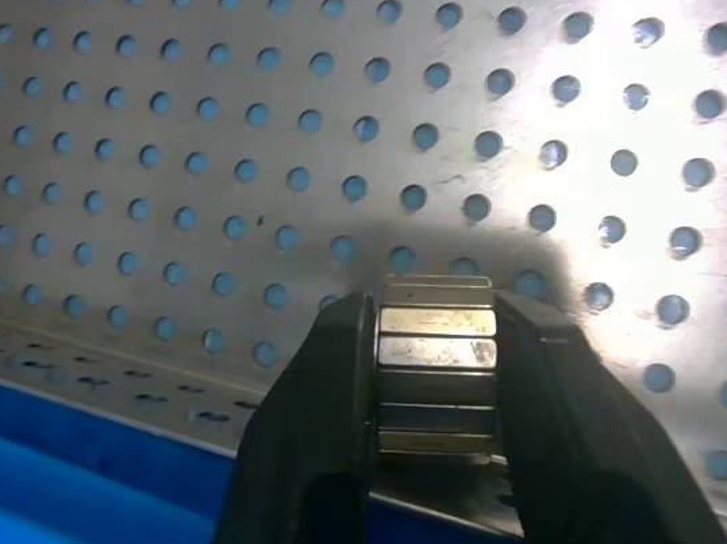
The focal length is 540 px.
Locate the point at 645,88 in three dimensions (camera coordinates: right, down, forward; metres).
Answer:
(0.062, -0.040, 0.113)

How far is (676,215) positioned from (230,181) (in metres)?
0.105

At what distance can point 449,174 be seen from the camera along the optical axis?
0.122 metres

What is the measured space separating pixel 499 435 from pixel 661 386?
49mm

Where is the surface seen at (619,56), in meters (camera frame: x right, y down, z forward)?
(0.057, -0.048, 0.114)

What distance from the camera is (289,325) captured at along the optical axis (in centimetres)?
12.9

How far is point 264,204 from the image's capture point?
5.23 inches

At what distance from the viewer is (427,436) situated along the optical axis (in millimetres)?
86

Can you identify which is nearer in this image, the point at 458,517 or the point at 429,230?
the point at 458,517

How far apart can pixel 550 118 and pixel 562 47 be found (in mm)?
16

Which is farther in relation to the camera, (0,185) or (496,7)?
(0,185)

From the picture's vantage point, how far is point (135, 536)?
0.080 m

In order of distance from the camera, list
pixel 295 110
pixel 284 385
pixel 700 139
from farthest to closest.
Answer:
1. pixel 295 110
2. pixel 700 139
3. pixel 284 385

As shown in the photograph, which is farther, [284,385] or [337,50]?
[337,50]

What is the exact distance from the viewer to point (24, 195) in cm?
15.0

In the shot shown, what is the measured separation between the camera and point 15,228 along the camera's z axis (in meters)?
0.150

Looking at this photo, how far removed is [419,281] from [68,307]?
0.104 metres

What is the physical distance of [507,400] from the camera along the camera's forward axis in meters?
0.081

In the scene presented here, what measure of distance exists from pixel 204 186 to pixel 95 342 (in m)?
0.052

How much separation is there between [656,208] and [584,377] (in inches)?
2.48

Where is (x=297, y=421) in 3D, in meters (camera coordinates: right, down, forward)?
(-0.008, 0.018, 0.064)

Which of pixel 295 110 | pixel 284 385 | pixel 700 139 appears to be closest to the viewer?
pixel 284 385

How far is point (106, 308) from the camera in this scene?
14.2 cm
